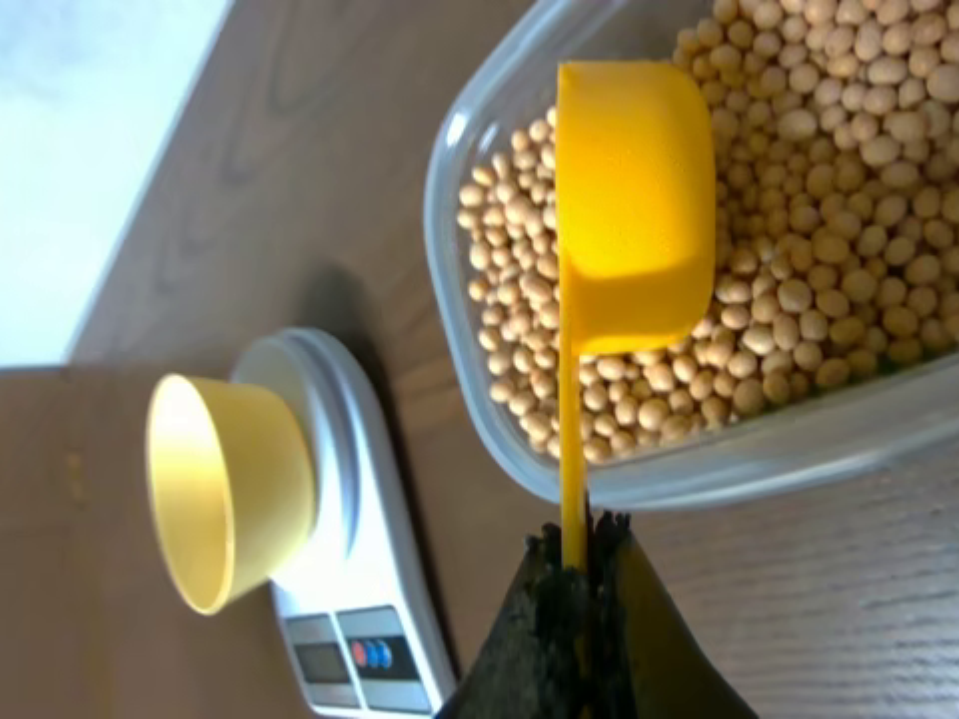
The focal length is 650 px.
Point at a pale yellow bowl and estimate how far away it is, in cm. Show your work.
Position in the image: (232, 472)
Opposite edges: (219, 382), (244, 592)
Span in the image = √((244 − 219)² + (592 − 382)²) = 211 px
Actual span ≈ 10.0 cm
Distance = focal length × actual span / span in the image = 650 × 10.0 / 211 = 30.8 cm
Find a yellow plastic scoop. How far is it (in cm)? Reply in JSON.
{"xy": [636, 136], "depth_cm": 12.1}
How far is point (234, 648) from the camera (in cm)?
52.8
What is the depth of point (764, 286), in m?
0.146
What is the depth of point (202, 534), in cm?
36.2
